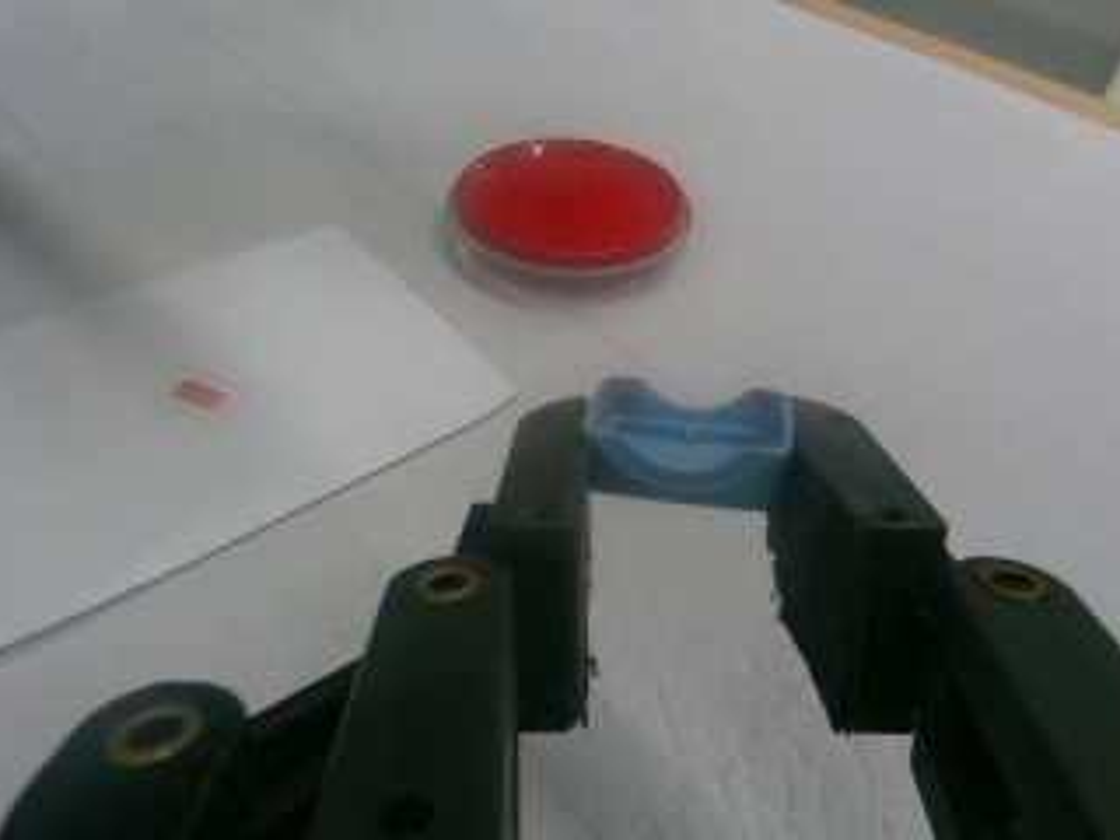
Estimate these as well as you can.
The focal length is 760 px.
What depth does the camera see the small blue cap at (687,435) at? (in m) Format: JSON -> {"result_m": 0.085}
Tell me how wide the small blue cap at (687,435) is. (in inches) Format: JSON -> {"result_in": 0.4}
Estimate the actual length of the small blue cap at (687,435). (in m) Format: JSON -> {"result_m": 0.023}
